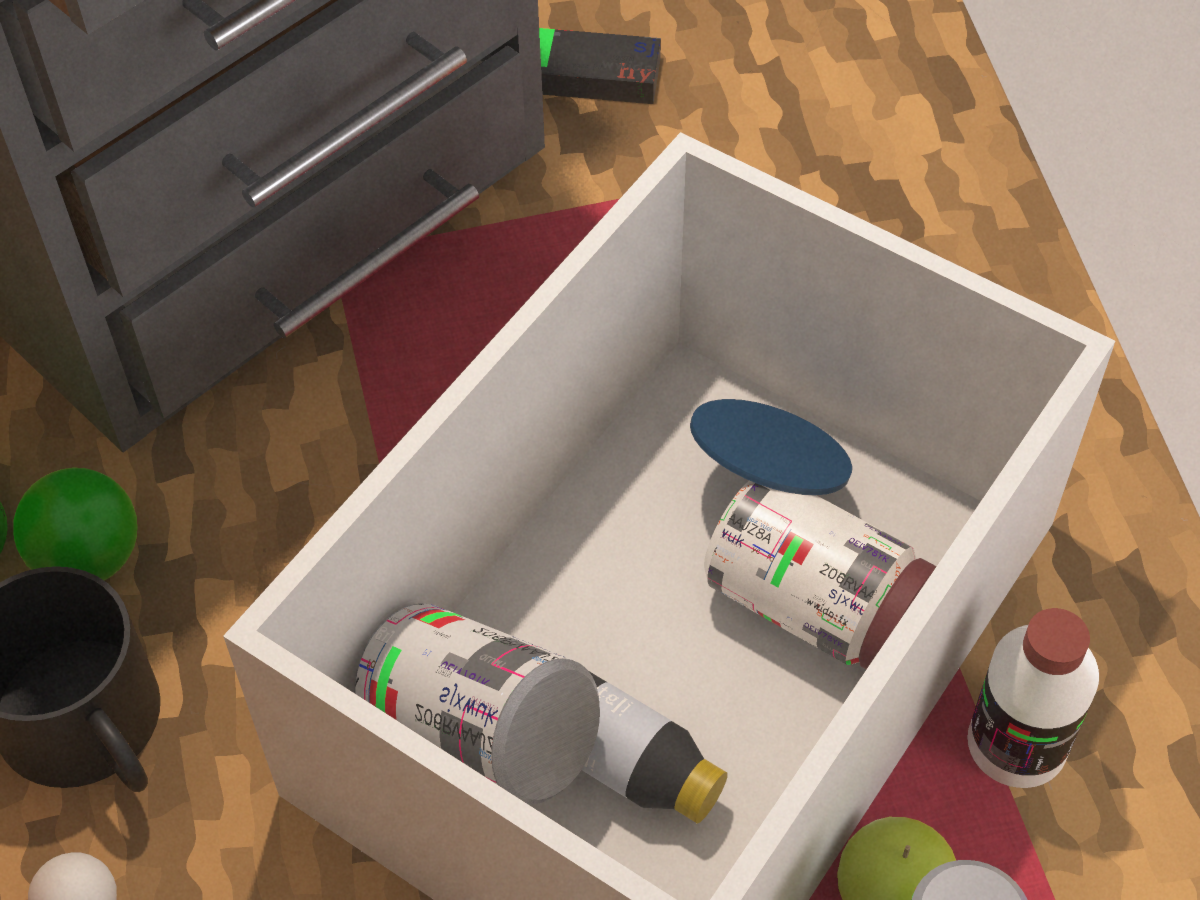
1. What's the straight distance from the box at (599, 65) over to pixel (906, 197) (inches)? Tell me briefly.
Straight line: 8.9 inches.
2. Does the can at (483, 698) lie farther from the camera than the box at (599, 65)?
no
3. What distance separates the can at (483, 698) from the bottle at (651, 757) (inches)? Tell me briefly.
About 4.0 inches, straight-line.
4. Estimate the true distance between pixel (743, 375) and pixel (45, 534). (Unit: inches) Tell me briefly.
About 16.4 inches.
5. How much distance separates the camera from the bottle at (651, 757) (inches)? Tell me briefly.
It's about 37.6 inches away.
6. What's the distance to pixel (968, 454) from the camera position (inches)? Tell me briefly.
About 42.1 inches from the camera.
